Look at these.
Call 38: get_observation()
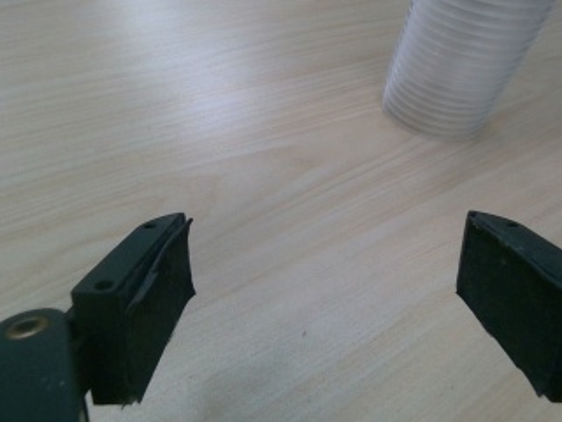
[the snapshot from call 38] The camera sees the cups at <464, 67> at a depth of 7.9 in.
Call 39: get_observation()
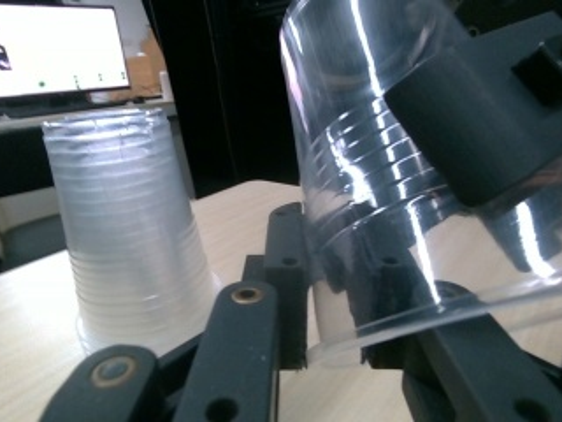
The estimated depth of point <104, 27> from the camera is 60.0 in.
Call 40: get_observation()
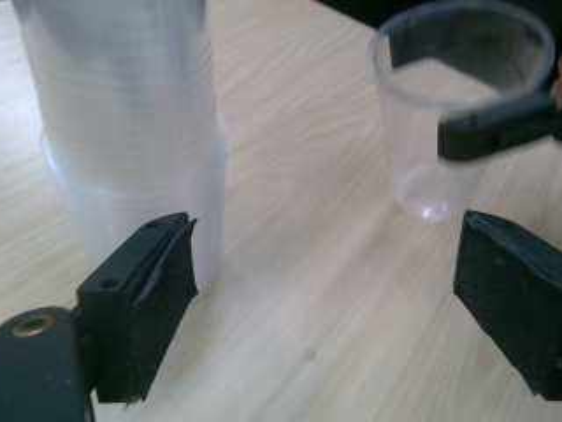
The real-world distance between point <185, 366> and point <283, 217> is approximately 4.5 in.
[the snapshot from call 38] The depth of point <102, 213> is 7.2 in.
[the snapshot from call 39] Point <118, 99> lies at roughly 66.3 in from the camera.
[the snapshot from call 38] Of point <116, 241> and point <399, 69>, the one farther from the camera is point <399, 69>.
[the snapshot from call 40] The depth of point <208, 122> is 5.7 in.
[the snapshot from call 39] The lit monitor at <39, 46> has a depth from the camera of 55.3 in.
